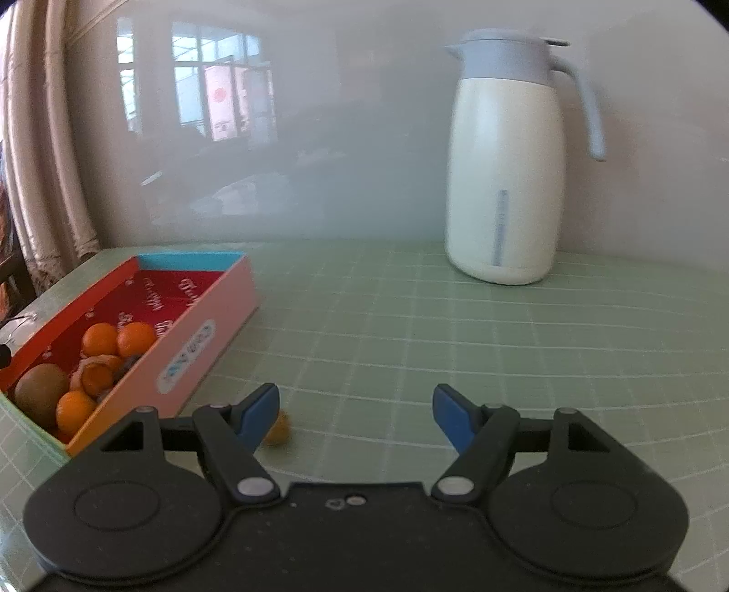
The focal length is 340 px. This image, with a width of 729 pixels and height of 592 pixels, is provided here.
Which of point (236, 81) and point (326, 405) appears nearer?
point (326, 405)

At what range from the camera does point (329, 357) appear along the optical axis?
0.883 feet

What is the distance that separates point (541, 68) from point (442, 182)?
214 mm

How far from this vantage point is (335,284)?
36.9 cm

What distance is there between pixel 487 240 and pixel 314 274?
19.6 centimetres

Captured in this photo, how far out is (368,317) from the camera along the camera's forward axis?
0.312m

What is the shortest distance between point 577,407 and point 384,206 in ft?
1.179

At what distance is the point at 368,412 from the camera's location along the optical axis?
220mm

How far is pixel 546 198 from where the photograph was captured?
11.31 inches

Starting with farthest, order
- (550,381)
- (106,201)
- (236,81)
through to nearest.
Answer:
(106,201), (236,81), (550,381)

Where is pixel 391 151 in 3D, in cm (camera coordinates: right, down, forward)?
(4.4, -21.2, 41.7)

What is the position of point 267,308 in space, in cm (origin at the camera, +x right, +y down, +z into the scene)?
(-9.2, -0.2, 33.7)

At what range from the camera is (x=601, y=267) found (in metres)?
0.360

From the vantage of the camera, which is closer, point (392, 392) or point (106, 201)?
point (392, 392)

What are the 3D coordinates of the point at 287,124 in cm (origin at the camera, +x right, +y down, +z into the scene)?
(-10.0, -26.5, 42.6)

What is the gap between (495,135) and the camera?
0.271 meters

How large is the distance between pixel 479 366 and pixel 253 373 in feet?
0.575

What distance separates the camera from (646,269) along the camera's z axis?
0.350 metres

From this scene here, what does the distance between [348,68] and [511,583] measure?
1.610 ft

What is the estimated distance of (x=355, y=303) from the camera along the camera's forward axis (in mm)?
334

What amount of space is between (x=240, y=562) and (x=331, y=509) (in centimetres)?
1.9

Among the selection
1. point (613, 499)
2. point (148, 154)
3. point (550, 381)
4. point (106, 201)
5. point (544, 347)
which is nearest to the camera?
point (613, 499)

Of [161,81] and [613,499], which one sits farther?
[161,81]
